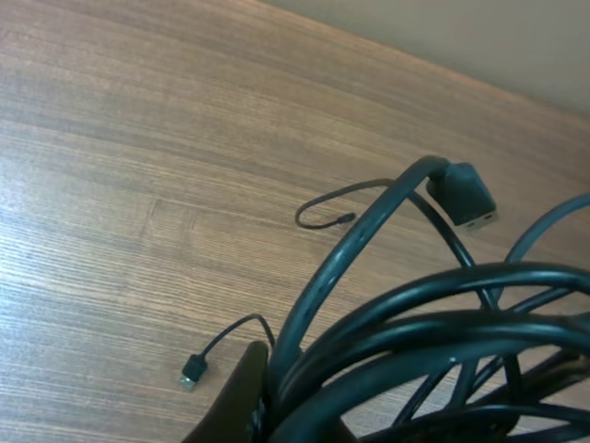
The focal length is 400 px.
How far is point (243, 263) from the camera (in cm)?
34.8
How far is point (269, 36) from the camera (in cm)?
45.4
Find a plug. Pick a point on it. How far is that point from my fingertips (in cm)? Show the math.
Where the fingertips would meet: at (274, 364), depth ~ 9.5 cm
Plug: at (194, 369), depth ~ 30.3 cm
Forward = object depth - fingertip depth = 30.3 - 9.5 = 20.8 cm
Right of the fingertips ~ -6.3 cm
Down from the fingertips ~ 7.8 cm
Distance = sqrt(forward**2 + right**2 + down**2) = sqrt(20.8**2 + (-6.3)**2 + 7.8**2) = 23.1 cm
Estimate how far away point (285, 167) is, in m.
0.395
